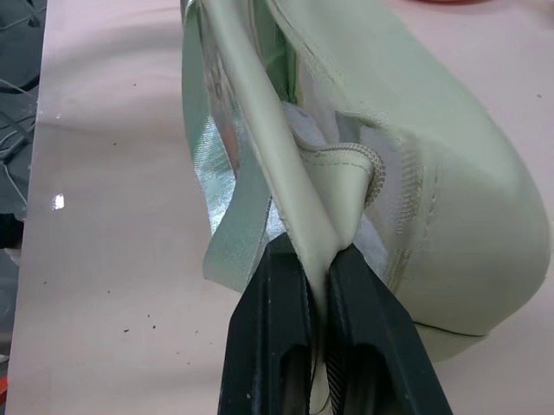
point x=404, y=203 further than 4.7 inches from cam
no
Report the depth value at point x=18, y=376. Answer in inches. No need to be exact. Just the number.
8
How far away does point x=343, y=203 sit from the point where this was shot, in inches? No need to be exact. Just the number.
3
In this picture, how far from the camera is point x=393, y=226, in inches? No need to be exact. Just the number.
4
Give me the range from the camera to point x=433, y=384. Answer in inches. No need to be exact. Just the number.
2
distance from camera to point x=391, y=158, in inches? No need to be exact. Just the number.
4
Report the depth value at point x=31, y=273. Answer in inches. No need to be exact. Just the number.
10
